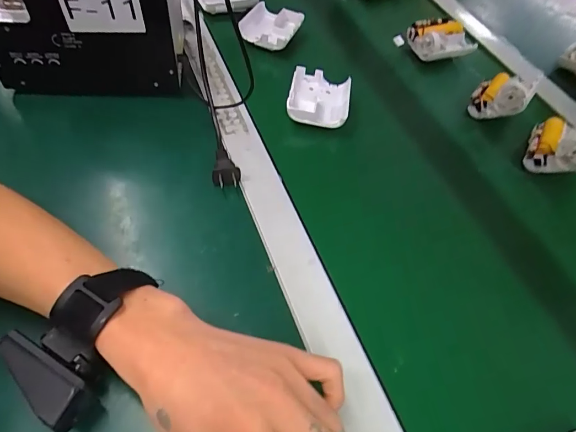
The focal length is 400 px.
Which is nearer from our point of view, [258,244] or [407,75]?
[258,244]

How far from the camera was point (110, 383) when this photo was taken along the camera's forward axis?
0.909 feet

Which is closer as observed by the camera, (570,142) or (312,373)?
(312,373)

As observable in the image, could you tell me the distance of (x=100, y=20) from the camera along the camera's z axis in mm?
376

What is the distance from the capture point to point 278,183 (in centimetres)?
40.3

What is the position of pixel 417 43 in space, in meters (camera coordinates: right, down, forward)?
(0.186, -0.248, 0.578)

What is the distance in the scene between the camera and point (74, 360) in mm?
252

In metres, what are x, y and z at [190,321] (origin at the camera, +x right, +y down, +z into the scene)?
(-0.063, 0.069, 0.263)

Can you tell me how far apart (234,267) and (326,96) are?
9.43 inches

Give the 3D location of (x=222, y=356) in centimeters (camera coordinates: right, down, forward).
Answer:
(-3.9, 8.3, 23.8)

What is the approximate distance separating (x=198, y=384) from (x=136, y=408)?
8.5cm

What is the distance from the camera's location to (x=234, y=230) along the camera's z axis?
426 mm

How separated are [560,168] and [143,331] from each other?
458mm

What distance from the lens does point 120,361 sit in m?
0.241

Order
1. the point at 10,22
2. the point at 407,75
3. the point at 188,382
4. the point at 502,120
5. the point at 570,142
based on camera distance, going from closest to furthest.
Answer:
the point at 188,382 → the point at 10,22 → the point at 570,142 → the point at 502,120 → the point at 407,75

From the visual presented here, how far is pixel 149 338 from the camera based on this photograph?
0.808 feet

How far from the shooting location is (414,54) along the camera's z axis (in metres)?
0.586

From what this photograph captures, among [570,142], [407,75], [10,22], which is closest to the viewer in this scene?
[10,22]

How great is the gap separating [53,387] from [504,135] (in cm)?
54.4

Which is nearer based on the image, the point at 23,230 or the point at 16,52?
the point at 23,230

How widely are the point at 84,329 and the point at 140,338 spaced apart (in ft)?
0.123

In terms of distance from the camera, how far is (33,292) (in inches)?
10.43

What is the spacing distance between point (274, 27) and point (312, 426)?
1.659ft
